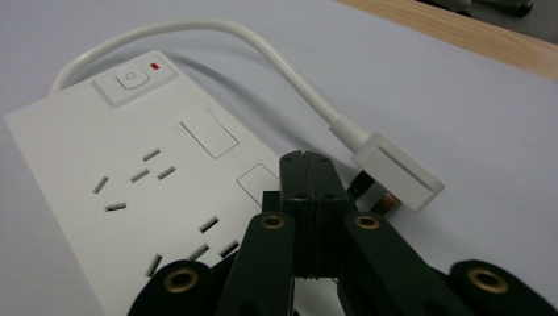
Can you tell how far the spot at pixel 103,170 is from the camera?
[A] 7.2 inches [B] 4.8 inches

[B] 4.8 inches

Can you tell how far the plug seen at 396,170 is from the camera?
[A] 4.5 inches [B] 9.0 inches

[A] 4.5 inches

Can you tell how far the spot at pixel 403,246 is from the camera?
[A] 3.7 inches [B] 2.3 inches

[B] 2.3 inches

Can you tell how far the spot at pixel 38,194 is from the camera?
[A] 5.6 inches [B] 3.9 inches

[A] 5.6 inches

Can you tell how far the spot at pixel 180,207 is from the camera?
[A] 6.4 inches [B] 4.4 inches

[B] 4.4 inches

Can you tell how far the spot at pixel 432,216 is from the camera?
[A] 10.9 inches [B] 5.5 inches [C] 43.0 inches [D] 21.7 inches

[B] 5.5 inches

